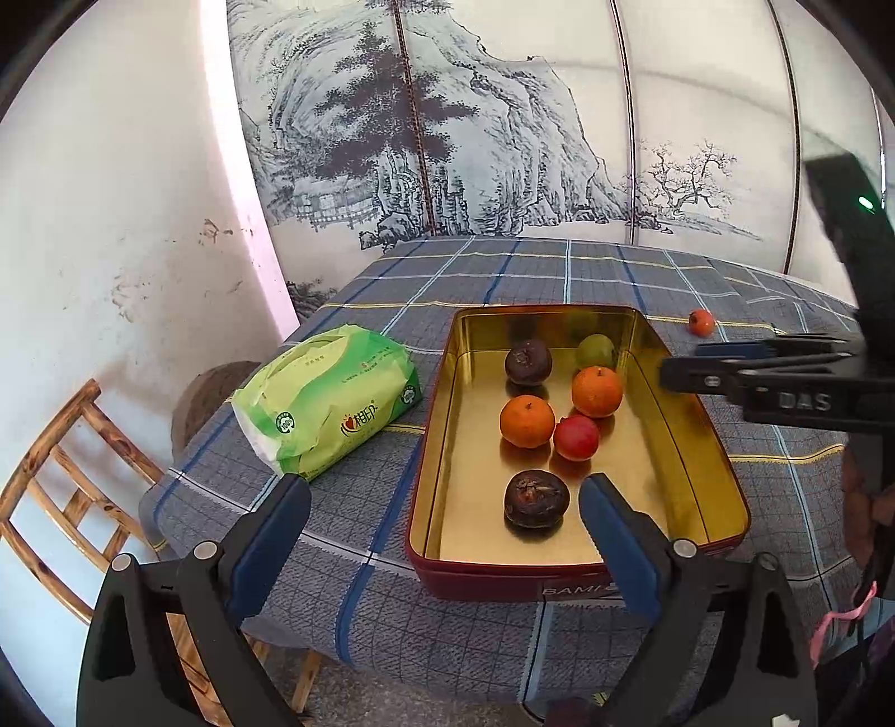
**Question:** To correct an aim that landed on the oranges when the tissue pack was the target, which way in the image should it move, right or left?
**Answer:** Left

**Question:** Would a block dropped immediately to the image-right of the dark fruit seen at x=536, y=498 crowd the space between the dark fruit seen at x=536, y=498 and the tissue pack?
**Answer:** No

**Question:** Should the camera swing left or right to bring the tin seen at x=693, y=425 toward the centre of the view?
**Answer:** Right

